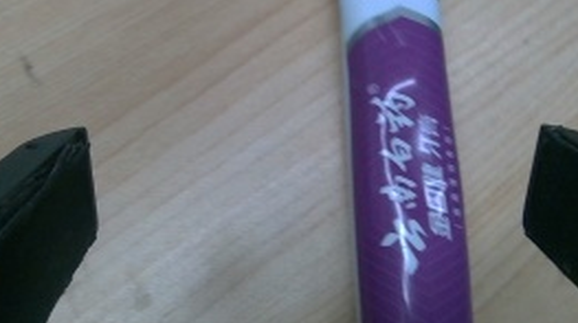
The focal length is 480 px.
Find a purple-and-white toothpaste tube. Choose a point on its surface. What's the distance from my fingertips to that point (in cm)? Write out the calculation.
Where the fingertips would meet: pixel (298, 150), depth: about 11.4 cm
Purple-and-white toothpaste tube: pixel (409, 234), depth: about 13.1 cm
Forward = object depth - fingertip depth = 13.1 - 11.4 = 1.7 cm
Right of the fingertips: about 3.2 cm
Down from the fingertips: about 2.4 cm
Straight-line distance = sqrt(forward^2 + right^2 + down^2) = sqrt(1.7^2 + 3.2^2 + 2.4^2) = 4.3 cm
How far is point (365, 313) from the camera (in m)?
0.130
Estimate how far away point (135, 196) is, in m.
0.167
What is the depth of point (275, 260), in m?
0.155
